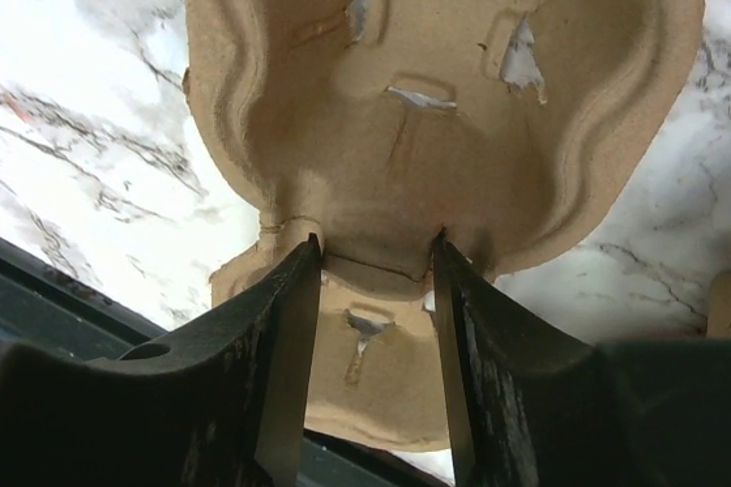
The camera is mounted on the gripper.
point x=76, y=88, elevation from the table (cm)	0
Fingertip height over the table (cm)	4
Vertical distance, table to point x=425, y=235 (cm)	4
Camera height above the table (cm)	14
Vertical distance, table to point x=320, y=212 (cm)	4
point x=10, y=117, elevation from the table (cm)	0
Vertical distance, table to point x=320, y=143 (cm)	3
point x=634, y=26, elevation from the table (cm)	4
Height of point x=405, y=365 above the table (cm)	2
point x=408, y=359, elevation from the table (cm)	2
